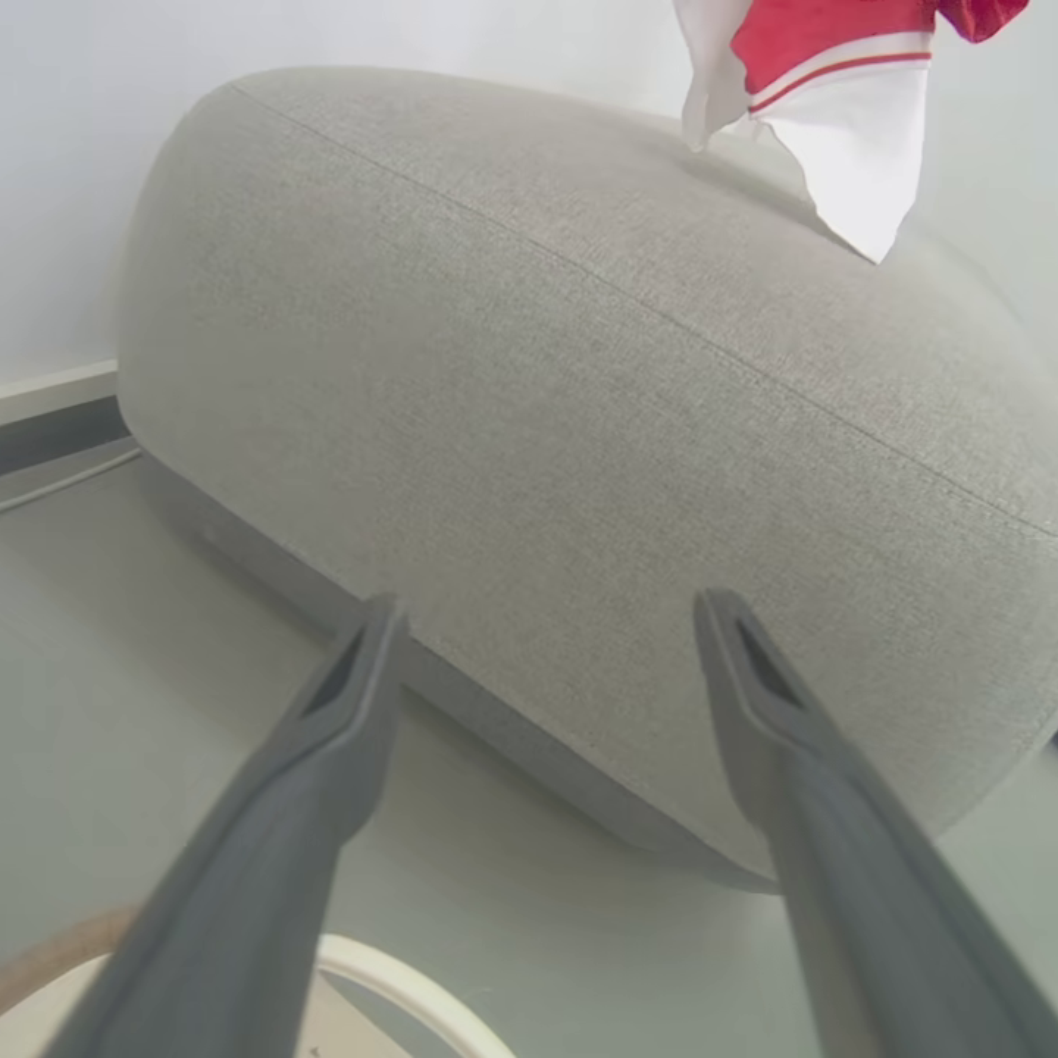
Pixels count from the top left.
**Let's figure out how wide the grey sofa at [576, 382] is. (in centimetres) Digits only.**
36.9

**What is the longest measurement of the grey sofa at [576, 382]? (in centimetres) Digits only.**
52.2

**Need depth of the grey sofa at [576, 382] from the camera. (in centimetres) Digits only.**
31.5

